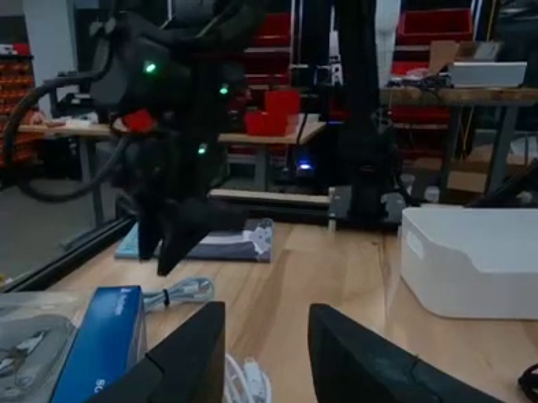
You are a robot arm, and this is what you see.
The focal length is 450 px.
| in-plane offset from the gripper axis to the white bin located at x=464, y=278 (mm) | right 221, then down 123 |
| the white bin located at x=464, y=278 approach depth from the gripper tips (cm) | 31 |
